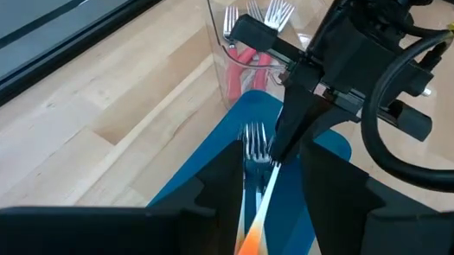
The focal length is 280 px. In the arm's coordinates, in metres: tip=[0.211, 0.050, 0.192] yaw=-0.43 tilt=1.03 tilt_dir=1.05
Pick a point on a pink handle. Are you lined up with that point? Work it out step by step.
Pink handle: pixel (231, 79)
Spot straight below the gripper: (225, 253)
Offset right in the picture ≈ -0.003 m
Offset up in the picture ≈ 0.214 m
Picture right, in the arm's axes = (cos(yaw), sin(yaw)) = (cos(-0.43), sin(-0.43)) = (0.909, -0.417)
Picture up, in the arm's axes = (-sin(yaw), cos(yaw)) = (0.417, 0.909)
Move = offset right * picture right + offset up * picture up = -0.003 * (0.909, -0.417) + 0.214 * (0.417, 0.909) = (0.087, 0.196) m
Target = tip + move = (0.211, 0.050) + (0.087, 0.196) = (0.298, 0.246) m
Length of the move = sqrt(0.087^2 + 0.196^2) = 0.214 m
Lined up (within 0.02 m)? 0.214 >= 0.02, so no
